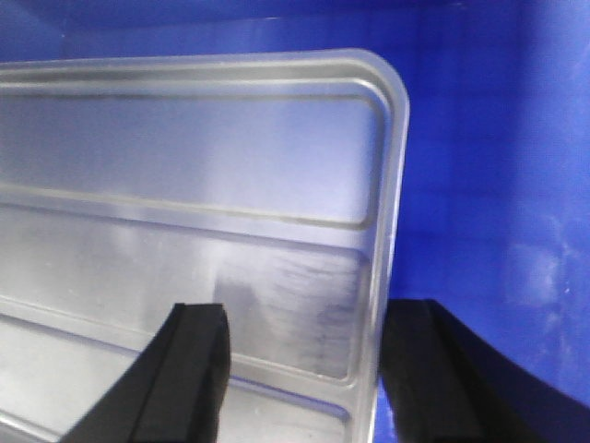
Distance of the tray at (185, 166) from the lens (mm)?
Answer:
Looks like 146 millimetres.
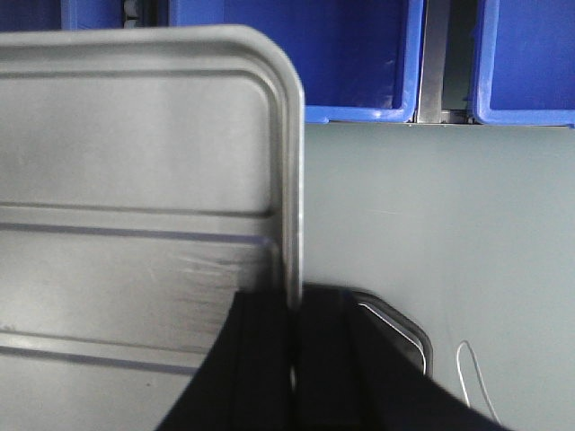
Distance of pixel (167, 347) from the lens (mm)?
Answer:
Looks like 136 millimetres.
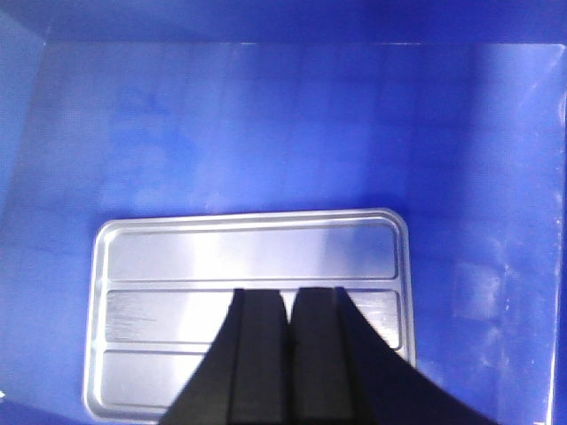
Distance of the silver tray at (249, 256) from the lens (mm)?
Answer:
Looks like 331 millimetres.
